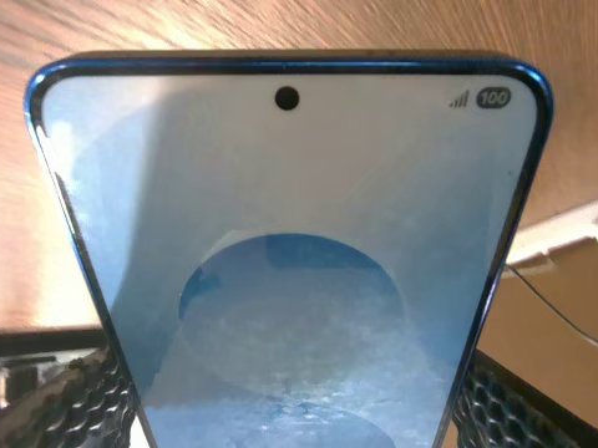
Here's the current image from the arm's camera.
(1) distance camera the spot at pixel 191,361
Give it in inches.
Solution: 3.3 inches
(2) distance camera the spot at pixel 360,87
Give it in inches.
Solution: 2.4 inches
(3) distance camera the spot at pixel 97,244
Give it in inches.
Solution: 2.8 inches
(4) distance camera the spot at pixel 540,179
Give it in inches.
Solution: 13.3 inches
